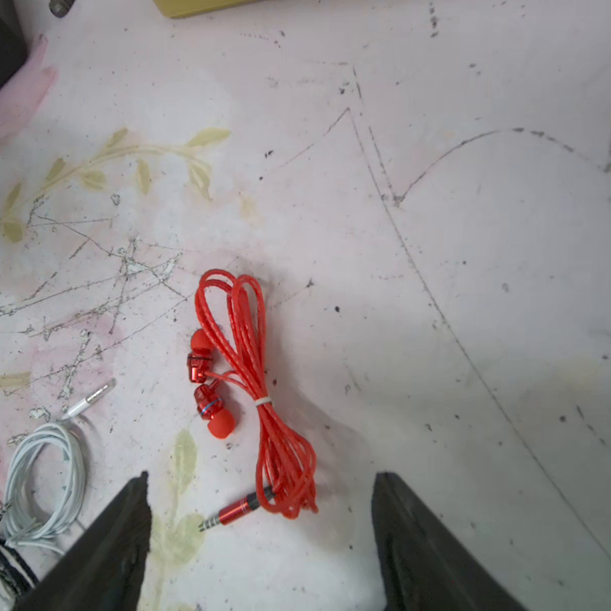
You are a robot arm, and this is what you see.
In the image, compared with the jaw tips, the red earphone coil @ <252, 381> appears higher.
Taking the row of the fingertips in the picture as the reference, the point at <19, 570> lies below it.
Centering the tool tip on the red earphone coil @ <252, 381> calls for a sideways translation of 0.4 centimetres to the left.
